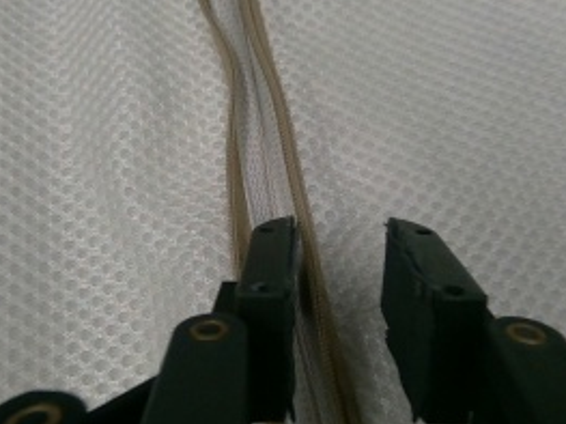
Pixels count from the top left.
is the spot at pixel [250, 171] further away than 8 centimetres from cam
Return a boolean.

true

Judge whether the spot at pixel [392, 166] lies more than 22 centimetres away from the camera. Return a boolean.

false

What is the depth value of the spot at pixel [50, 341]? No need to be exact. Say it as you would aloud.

eleven centimetres

